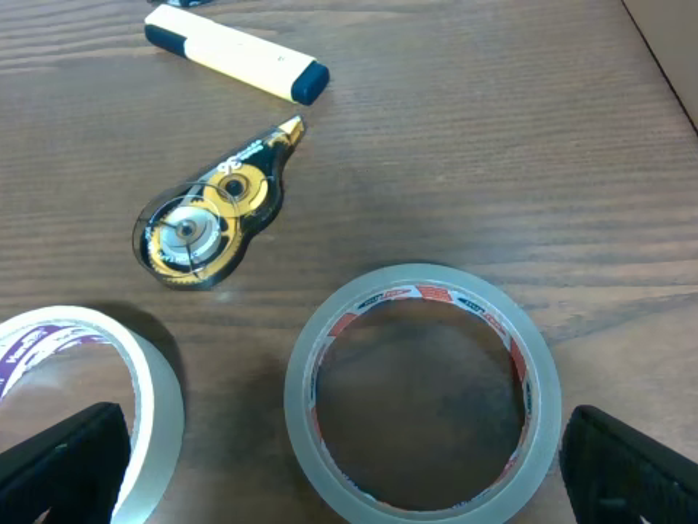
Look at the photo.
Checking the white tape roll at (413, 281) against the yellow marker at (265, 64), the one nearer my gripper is the white tape roll.
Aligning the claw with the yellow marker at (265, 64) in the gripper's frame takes 3.9 cm to the left and 5.7 cm up.
